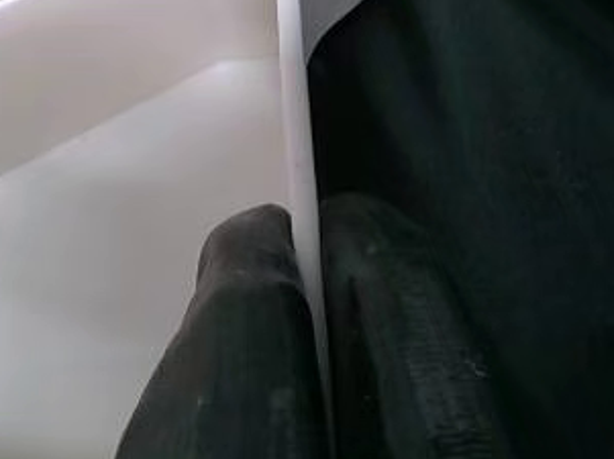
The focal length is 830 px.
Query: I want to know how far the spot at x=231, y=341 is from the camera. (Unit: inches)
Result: 2.6 inches
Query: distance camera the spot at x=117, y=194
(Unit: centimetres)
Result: 14.5 centimetres
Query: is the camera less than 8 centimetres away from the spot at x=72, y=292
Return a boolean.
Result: False
